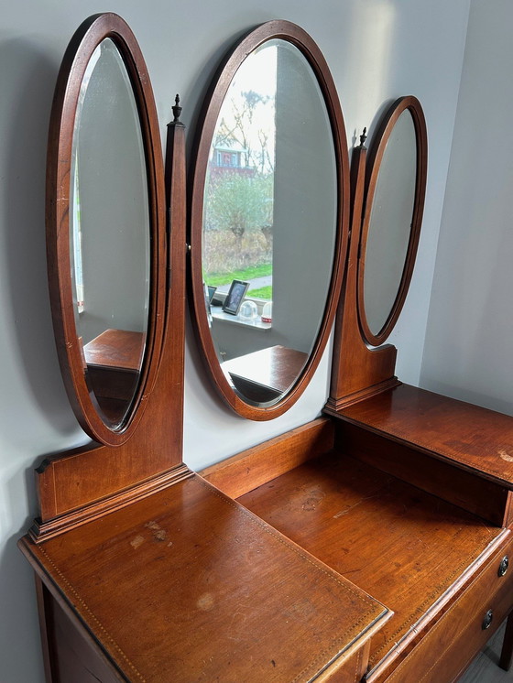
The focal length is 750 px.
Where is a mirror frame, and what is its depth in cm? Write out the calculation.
Pixel: (60, 222)
Endpoints: (101, 16), (108, 445)
Size in pixels = sqrt((108 - 101)**2 + (445 - 16)**2) = 429 px
Physical size ~ 58.6 cm
Depth = focal length * physical size / size in pixels = 750 * 58.6 / 429 = 102.4 cm
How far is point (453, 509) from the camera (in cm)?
140.1
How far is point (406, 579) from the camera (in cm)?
120.6
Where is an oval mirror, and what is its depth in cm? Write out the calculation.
Pixel: (105, 230)
Endpoints: (102, 17), (109, 442)
Size in pixels = sqrt((109 - 102)**2 + (442 - 17)**2) = 425 px
Physical size ~ 60.4 cm
Depth = focal length * physical size / size in pixels = 750 * 60.4 / 425 = 106.6 cm
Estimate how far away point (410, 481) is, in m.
1.478
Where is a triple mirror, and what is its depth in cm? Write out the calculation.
Pixel: (230, 222)
Endpoints: (54, 321), (417, 102)
Size in pixels = sqrt((417 - 54)**2 + (321 - 102)**2) = 424 px
Physical size ~ 69.4 cm
Depth = focal length * physical size / size in pixels = 750 * 69.4 / 424 = 122.8 cm
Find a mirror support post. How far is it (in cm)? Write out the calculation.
Pixel: (349, 340)
Endpoints: (357, 400), (363, 136)
Size in pixels = sqrt((363 - 357)**2 + (400 - 136)**2) = 264 px
Physical size ~ 56.1 cm
Depth = focal length * physical size / size in pixels = 750 * 56.1 / 264 = 159.4 cm
